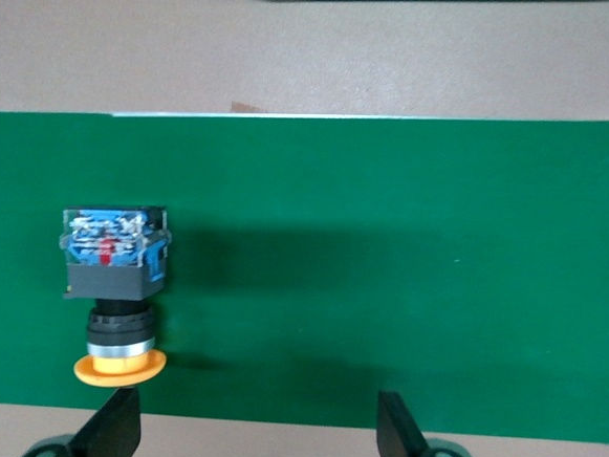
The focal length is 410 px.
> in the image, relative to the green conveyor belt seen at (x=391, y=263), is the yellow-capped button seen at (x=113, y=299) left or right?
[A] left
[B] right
A
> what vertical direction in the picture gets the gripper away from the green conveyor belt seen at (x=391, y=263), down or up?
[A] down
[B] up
A
